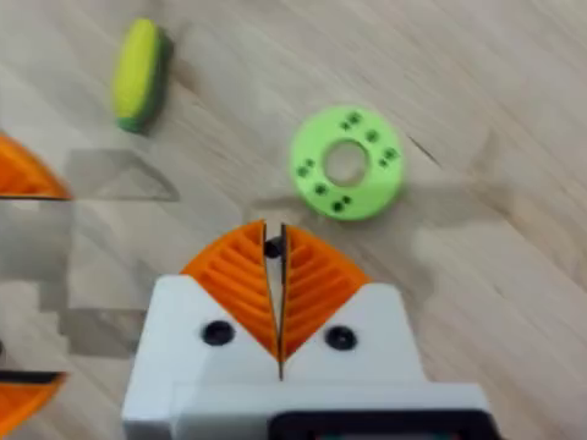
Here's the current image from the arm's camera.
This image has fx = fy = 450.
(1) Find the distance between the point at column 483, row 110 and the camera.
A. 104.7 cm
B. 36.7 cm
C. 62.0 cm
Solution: B. 36.7 cm
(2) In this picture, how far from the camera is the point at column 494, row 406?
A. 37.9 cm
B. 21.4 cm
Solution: A. 37.9 cm
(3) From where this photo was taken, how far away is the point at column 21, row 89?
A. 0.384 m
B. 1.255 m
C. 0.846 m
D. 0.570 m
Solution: A. 0.384 m
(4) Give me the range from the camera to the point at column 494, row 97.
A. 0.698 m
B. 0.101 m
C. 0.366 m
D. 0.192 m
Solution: C. 0.366 m
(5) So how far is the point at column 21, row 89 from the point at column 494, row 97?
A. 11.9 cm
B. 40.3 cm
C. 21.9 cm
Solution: B. 40.3 cm
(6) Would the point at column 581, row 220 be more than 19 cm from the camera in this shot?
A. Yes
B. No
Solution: A. Yes
